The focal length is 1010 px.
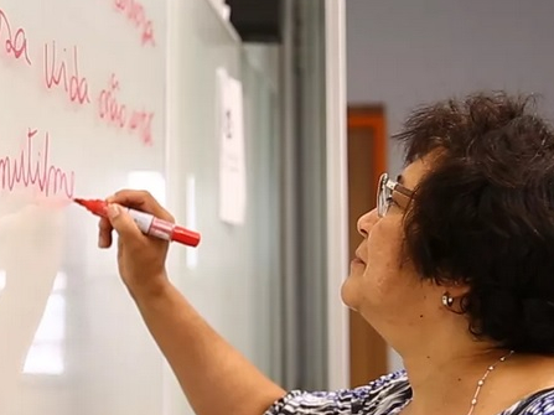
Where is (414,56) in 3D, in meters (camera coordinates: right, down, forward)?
(0.48, -0.53, 3.66)

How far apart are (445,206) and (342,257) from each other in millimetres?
757

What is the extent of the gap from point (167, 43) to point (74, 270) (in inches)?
17.3

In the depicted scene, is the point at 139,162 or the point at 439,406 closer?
the point at 439,406

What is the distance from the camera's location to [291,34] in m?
2.27

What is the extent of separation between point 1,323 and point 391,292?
341 mm

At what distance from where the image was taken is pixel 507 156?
2.65 feet

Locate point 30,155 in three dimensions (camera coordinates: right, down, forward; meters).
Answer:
(-0.19, -0.04, 0.76)

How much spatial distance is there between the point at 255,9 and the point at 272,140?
445 millimetres

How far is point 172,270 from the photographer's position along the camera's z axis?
3.95 feet

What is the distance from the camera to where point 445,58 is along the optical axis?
144 inches

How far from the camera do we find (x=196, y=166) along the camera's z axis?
1.39m

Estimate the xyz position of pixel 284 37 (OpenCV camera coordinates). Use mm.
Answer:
(14, -351, 2110)

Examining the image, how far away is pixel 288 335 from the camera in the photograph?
2.29 metres

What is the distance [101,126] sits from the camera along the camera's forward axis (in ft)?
3.06

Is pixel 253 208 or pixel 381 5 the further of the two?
pixel 381 5

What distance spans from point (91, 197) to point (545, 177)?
0.39m

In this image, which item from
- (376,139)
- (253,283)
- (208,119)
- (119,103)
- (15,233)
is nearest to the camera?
(15,233)

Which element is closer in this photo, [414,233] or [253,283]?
[414,233]

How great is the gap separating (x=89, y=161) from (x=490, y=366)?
0.38 metres

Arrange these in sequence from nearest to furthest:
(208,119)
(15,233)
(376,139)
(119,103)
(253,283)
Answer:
(15,233), (119,103), (208,119), (253,283), (376,139)

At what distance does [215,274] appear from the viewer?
1.49 m

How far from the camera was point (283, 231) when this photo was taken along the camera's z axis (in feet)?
7.58
